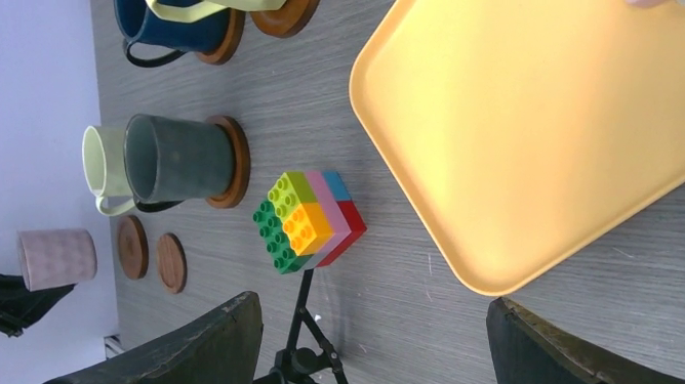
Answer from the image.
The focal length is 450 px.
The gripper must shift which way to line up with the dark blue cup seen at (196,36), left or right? left
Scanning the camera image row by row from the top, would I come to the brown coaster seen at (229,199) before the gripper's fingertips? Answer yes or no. yes
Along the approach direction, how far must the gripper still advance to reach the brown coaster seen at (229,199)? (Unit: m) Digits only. 0.293
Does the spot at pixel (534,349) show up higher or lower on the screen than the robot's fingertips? lower
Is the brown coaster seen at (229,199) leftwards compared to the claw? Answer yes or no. yes
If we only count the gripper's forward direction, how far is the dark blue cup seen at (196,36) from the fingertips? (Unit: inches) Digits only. 15.4
